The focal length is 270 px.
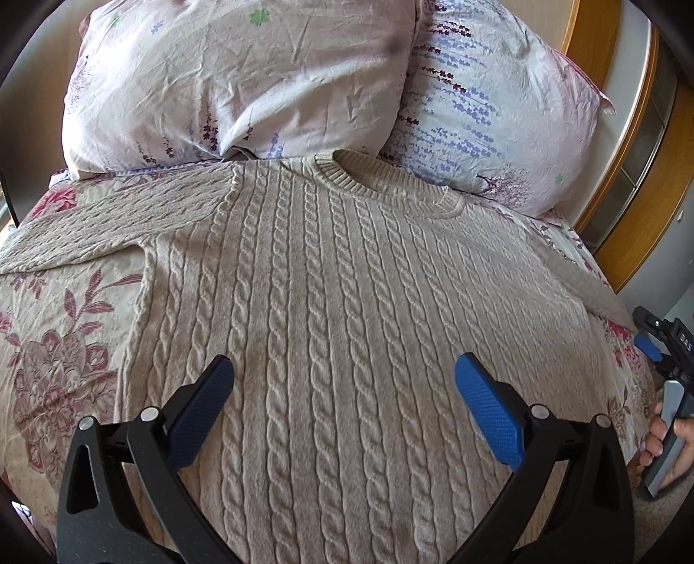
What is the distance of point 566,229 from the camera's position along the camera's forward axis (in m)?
0.500

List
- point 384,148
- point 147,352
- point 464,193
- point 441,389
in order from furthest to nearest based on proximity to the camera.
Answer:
point 464,193, point 384,148, point 441,389, point 147,352

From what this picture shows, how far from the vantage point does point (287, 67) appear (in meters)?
0.219

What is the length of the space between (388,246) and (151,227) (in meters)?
0.236

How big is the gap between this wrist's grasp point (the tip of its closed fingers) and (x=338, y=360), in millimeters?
36

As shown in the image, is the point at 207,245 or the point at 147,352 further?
the point at 207,245

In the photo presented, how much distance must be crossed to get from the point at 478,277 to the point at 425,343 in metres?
0.118

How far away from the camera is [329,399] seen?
145 mm

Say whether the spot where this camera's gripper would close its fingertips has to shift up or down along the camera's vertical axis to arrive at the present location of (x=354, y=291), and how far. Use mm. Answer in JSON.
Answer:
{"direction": "up", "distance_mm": 29}

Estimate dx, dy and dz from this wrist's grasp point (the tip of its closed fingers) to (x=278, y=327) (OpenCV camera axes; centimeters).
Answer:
(-4.4, -0.6, 3.9)

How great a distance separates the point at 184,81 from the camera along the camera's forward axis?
0.634 feet

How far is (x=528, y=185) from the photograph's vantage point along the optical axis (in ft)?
1.179

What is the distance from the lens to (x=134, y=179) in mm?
254

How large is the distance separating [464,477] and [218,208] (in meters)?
0.301

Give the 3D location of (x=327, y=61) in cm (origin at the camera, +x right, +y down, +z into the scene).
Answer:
(-2.1, -25.0, 22.3)

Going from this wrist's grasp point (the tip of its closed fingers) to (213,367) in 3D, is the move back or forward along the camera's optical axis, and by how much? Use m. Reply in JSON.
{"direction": "back", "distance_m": 0.040}

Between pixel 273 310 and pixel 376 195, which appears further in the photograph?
pixel 376 195

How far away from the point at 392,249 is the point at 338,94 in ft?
0.627

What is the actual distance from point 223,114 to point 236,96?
2.7 cm

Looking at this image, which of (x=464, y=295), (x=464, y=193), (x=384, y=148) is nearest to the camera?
(x=464, y=295)

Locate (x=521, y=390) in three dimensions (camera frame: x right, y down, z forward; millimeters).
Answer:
(147, 89, 174)

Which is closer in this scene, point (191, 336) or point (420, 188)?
point (191, 336)

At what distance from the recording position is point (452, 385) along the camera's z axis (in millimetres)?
167

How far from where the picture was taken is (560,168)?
0.321 meters

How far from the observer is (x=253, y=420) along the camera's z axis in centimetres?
12.8

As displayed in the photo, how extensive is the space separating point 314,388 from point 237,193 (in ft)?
0.696

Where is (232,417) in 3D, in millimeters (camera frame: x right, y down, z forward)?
(-63, 74, 125)
